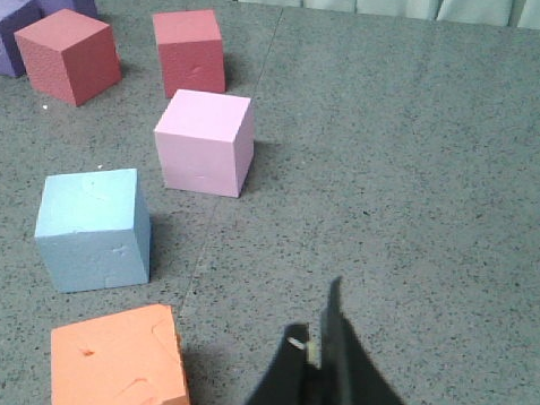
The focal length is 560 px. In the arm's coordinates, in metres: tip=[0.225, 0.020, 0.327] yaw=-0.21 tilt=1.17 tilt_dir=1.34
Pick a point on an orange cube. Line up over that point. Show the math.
Orange cube: at (120, 399)
Spot straight below the gripper: below the image
Error right in the image ≈ -0.095 m
Error up in the image ≈ 0.075 m
Image right, in the arm's axes = (cos(yaw), sin(yaw)) = (cos(-0.21), sin(-0.21)) = (0.978, -0.208)
Image up, in the arm's axes = (-sin(yaw), cos(yaw)) = (0.208, 0.978)
Move = error right × image right + error up × image up = -0.095 × (0.978, -0.208) + 0.075 × (0.208, 0.978) = (-0.077, 0.093) m
New position = tip + move = (0.225, 0.020) + (-0.077, 0.093) = (0.148, 0.113) m
Length of the move = √((-0.077)² + 0.093²) = 0.121 m
Lined up already (within 0.02 m)? 0.121 ≥ 0.02, so no
